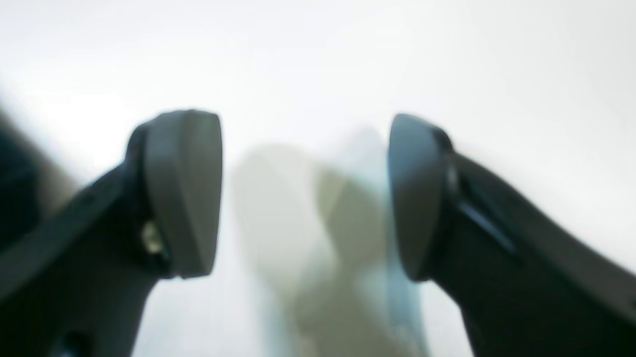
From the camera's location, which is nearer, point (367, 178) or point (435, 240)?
point (435, 240)

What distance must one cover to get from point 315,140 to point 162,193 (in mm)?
58

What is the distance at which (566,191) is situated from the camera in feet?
0.383

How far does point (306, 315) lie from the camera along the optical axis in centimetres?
11.8

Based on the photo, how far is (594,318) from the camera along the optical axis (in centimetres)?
5.5

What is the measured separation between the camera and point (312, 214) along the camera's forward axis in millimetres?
122

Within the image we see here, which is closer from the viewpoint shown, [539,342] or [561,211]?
[539,342]

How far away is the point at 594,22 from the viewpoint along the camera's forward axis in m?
0.121

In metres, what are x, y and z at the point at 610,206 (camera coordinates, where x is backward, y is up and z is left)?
(-0.115, -0.008, -0.083)

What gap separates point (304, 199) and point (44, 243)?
0.235 feet

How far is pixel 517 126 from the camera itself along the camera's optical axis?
4.72 inches

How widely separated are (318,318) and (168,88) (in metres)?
0.089

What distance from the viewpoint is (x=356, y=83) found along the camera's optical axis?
126 mm

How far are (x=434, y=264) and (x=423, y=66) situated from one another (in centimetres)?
6.6

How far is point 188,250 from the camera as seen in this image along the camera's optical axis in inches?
3.32

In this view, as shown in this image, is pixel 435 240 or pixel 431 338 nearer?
pixel 435 240

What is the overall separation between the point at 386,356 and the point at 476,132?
0.232 ft

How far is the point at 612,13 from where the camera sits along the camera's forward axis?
0.121 meters

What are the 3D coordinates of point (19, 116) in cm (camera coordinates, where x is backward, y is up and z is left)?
(-13.6, 2.2, 10.6)

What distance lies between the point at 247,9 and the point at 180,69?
0.030 metres

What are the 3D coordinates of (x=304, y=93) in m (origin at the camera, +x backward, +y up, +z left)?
(-0.127, 0.028, 0.005)
